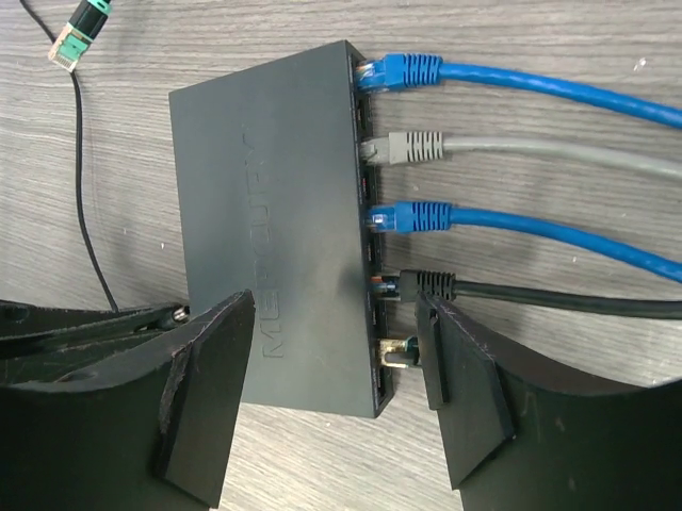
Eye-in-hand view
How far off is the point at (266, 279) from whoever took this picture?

19.3 cm or so.

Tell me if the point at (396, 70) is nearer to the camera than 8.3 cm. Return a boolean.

False

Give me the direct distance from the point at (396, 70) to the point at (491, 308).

Around 10.6 cm, point to point.

